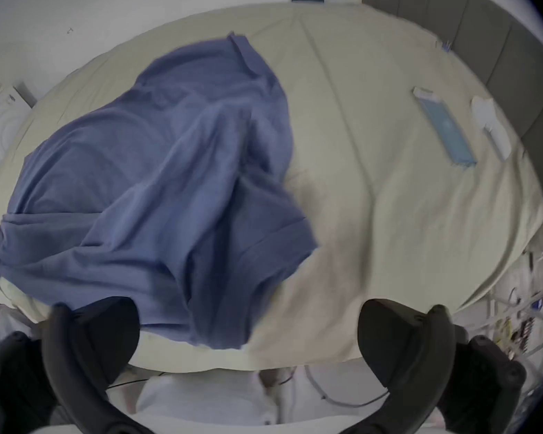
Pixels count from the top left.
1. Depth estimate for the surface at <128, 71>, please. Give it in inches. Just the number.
10.4
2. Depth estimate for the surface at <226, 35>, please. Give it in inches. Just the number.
11.3
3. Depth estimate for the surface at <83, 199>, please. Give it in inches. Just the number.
6.2
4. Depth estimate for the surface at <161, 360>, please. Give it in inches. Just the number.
4.6
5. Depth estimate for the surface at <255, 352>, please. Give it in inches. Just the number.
4.8
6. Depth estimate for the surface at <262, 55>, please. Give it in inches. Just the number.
9.4
